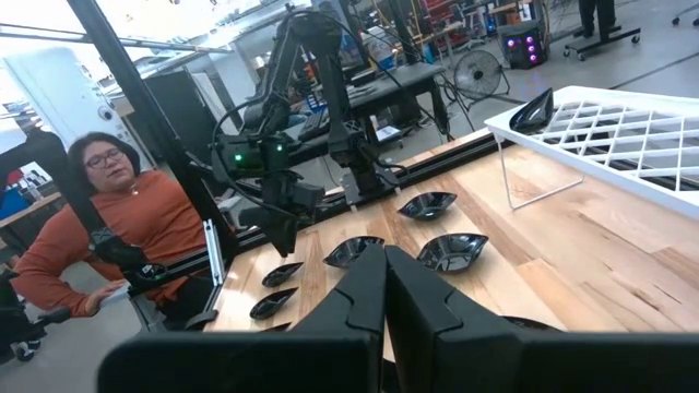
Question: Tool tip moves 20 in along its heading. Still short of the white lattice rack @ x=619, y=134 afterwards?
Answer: nope

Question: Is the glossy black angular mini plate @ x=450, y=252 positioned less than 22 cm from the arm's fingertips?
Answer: nope

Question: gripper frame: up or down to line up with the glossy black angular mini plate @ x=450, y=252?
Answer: down

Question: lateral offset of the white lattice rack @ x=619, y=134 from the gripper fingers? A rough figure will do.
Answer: 0.27 m to the right

